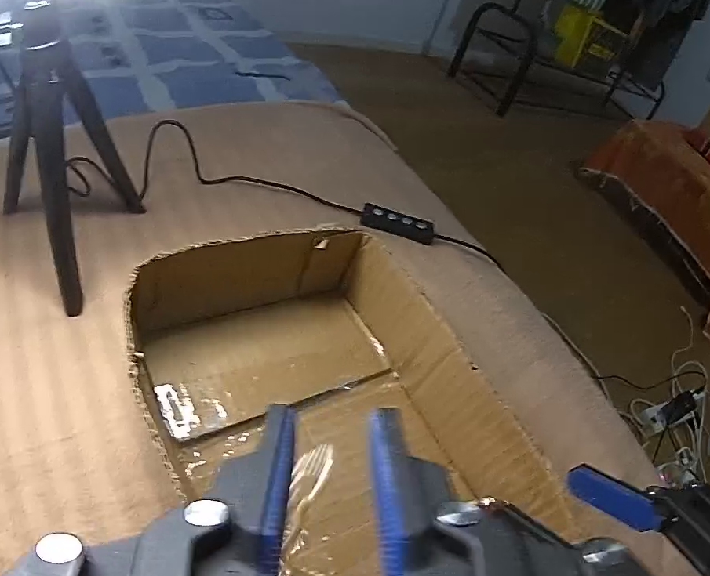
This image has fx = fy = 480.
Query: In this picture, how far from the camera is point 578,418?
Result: The camera is 0.36 meters from point 578,418.
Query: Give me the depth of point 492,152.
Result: Roughly 1.43 meters from the viewpoint.
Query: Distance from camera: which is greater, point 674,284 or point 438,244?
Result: The more distant is point 674,284.
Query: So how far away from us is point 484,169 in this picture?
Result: Depth: 1.33 meters.
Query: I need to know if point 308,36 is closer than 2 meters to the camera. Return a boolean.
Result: True
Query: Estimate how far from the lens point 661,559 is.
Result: About 0.28 meters.
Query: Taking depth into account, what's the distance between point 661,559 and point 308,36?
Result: roughly 1.85 meters
